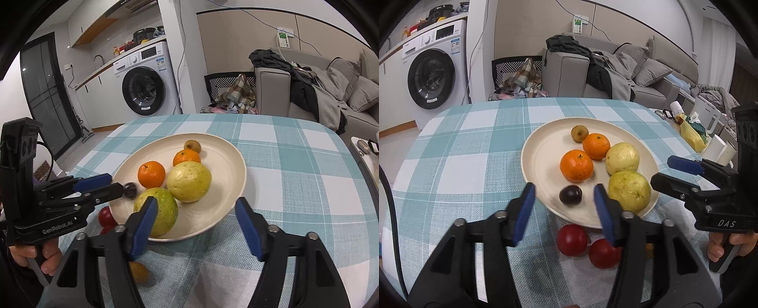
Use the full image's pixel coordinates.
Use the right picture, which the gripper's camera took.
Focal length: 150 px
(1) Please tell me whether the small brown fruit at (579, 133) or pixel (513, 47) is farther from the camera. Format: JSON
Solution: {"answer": "pixel (513, 47)"}
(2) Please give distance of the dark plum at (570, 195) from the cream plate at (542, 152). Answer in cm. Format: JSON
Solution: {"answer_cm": 8.7}
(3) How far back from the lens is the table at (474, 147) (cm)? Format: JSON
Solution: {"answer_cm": 20.7}
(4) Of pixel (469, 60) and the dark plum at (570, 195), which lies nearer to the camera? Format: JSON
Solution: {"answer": "dark plum at (570, 195)"}
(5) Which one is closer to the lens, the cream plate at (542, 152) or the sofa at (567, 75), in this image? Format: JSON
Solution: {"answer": "cream plate"}
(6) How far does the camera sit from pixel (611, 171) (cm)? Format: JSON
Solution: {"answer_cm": 17.3}
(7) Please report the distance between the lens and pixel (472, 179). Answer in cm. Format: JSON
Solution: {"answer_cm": 16.3}
